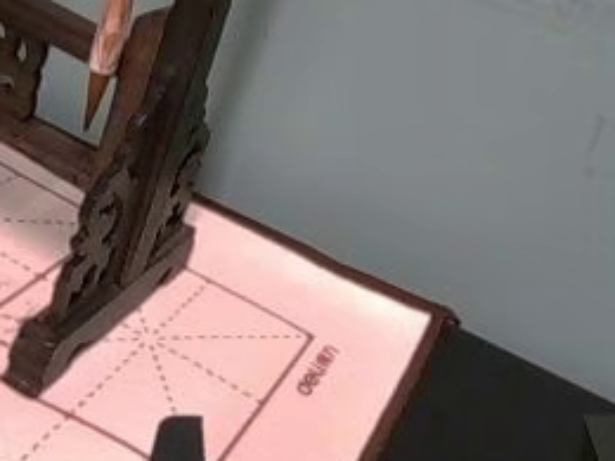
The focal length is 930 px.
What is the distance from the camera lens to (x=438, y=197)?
1.368ft

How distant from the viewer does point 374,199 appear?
0.427 m

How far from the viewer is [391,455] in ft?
1.120

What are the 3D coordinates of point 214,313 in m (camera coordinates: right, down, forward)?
(-0.037, 0.032, 0.376)

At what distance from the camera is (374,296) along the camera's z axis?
416mm

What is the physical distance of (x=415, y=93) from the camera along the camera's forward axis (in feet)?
1.315

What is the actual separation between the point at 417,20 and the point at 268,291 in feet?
0.431

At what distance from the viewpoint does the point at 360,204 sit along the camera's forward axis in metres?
0.430

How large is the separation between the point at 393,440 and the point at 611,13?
18.7 centimetres

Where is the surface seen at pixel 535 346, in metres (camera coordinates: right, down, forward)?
(0.105, 0.053, 0.431)

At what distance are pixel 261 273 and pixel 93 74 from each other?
13.6 cm

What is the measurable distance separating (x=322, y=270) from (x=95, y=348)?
0.118 metres

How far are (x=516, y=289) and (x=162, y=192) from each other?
0.595 ft

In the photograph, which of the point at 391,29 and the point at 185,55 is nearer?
the point at 185,55

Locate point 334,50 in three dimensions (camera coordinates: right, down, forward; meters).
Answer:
(0.012, -0.079, 0.405)

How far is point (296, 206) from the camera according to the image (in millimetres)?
440

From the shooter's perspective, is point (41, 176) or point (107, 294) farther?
point (41, 176)

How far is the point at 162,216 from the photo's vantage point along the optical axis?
1.098ft

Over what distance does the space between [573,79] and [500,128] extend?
1.49 inches

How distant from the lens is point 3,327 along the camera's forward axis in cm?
33.2

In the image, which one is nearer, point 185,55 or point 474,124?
point 185,55
